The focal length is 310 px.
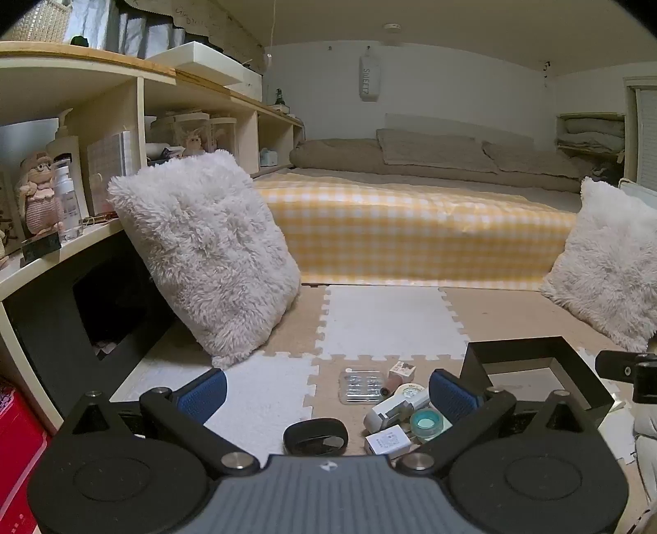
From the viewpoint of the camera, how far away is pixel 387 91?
1.688m

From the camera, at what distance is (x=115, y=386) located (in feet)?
1.373

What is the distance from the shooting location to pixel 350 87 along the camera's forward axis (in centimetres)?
169.1

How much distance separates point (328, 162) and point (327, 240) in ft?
3.636

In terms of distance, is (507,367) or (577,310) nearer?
(507,367)

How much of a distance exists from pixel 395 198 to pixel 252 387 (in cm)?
50.6

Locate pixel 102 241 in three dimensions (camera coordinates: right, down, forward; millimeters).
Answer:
(-351, -91, 377)

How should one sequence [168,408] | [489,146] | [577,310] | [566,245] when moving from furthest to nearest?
[489,146]
[566,245]
[577,310]
[168,408]

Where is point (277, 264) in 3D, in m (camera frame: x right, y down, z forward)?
(-0.098, -0.070, 0.595)

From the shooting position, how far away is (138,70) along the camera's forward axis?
1.100 ft

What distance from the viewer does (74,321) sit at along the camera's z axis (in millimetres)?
331

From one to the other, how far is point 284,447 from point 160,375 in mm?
266

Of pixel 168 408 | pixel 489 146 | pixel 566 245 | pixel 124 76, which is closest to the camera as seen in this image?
pixel 168 408

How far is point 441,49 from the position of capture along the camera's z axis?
1486 mm

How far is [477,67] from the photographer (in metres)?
1.509

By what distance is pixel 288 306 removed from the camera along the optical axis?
2.127 ft

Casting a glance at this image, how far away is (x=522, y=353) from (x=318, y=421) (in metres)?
0.341

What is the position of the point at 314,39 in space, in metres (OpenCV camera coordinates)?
(-0.087, -1.770, 1.521)

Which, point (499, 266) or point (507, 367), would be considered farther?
point (499, 266)

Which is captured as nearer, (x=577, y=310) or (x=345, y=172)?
(x=577, y=310)

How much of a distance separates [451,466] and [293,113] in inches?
86.06

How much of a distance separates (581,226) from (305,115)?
71.21 inches

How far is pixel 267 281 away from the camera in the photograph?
21.71 inches
